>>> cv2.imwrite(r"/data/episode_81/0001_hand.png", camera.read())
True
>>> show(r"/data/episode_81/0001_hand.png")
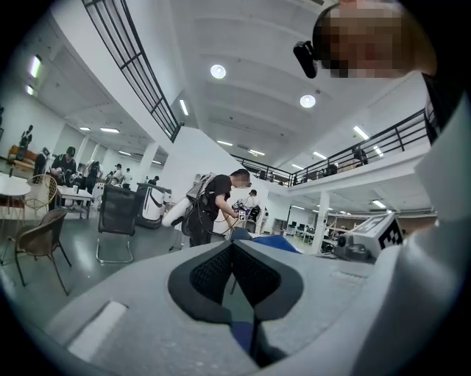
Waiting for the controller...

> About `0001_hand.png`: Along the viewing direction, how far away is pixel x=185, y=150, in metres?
3.7 m.
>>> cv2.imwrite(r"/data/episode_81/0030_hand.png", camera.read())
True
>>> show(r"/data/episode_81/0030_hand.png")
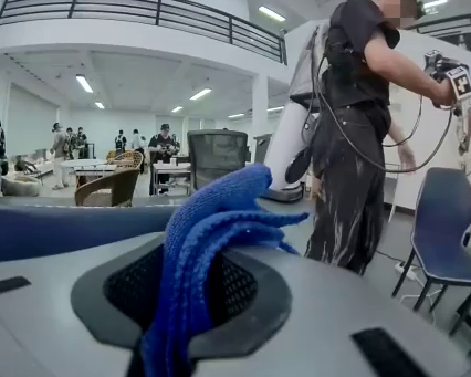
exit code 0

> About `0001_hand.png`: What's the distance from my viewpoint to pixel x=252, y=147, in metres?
7.7 m.
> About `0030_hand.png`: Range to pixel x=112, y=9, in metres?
1.2 m.
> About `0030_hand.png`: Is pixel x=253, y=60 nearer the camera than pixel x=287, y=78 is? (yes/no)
Yes.
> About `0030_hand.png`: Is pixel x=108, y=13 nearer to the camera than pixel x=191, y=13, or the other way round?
Pixel x=108, y=13.
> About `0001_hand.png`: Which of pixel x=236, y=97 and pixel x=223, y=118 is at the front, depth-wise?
Pixel x=236, y=97.
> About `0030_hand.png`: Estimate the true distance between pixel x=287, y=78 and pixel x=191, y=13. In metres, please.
2.5 m.
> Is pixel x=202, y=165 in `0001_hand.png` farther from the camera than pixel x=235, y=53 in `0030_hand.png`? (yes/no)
Yes.
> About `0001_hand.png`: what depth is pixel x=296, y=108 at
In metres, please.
4.0 m.
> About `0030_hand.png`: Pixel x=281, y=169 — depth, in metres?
0.7 m.
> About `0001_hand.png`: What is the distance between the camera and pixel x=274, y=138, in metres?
6.2 m.
